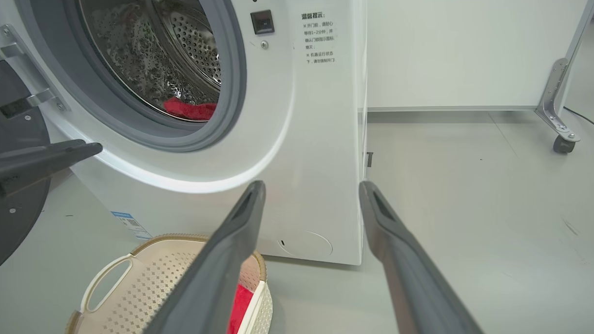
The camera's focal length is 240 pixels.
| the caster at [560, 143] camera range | 63.4 centimetres |
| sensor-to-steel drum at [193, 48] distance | 63.2 centimetres |
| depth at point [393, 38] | 69.7 centimetres |
